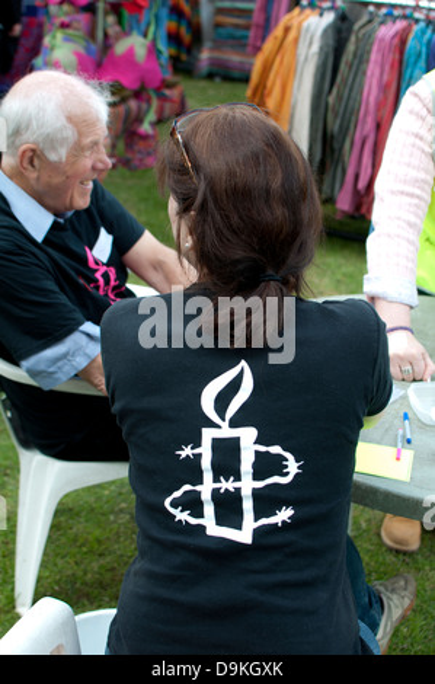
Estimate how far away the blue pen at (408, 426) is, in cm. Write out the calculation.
Edges: (405, 411), (409, 444)
Physical size across the view ≈ 6.8 cm
Size in the image = sqrt((409 - 405)^2 + (444 - 411)^2) = 33 px
Focal length ≈ 730 px
Depth = focal length * physical size / size in the image = 730 * 6.8 / 33 = 150.4 cm
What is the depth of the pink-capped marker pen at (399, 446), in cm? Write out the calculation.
Edges: (400, 428), (398, 461)
Physical size across the view ≈ 6.6 cm
Size in the image = sqrt((400 - 398)^2 + (461 - 428)^2) = 33 px
Depth = focal length * physical size / size in the image = 730 * 6.6 / 33 = 146.0 cm
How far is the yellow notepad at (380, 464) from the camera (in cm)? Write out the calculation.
Edges: (356, 457), (412, 466)
Physical size across the view ≈ 10.8 cm
Size in the image = sqrt((412 - 356)^2 + (466 - 457)^2) = 57 px
Depth = focal length * physical size / size in the image = 730 * 10.8 / 57 = 138.3 cm
